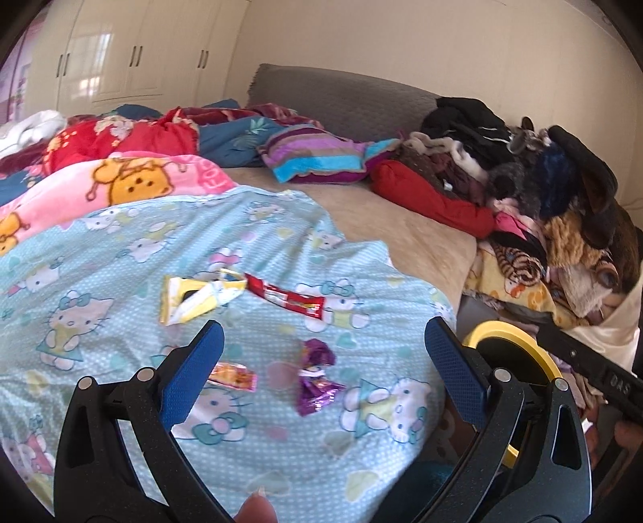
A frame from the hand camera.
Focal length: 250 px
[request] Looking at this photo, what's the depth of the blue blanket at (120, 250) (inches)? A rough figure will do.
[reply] around 12 in
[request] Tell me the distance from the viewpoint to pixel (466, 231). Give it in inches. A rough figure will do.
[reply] around 32 in
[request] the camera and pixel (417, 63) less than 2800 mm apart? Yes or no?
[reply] yes
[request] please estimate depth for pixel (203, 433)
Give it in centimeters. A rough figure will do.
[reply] around 15 cm
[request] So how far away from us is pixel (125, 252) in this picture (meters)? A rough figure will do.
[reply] around 0.29 m
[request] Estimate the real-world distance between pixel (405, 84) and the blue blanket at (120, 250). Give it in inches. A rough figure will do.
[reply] around 73 in
